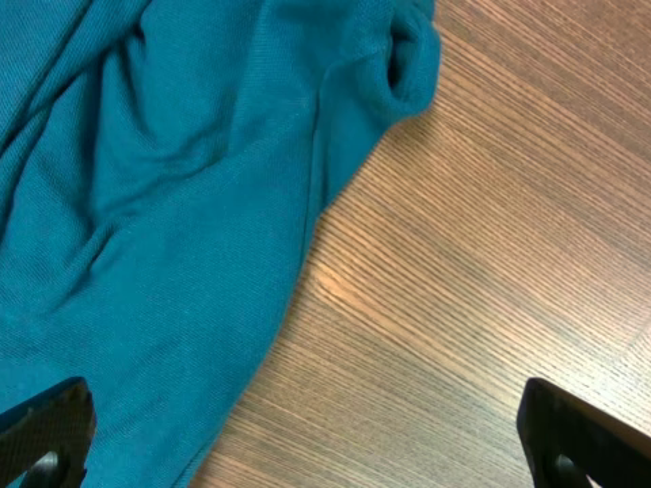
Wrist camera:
In this image, the depth of pixel [26, 95] is roughly 16.1 cm.
Checking pixel [533, 404] against pixel [254, 244], the one with less depth is pixel [533, 404].
Pixel [61, 389] and pixel [600, 49] differ in depth, and the closer of them is pixel [61, 389].
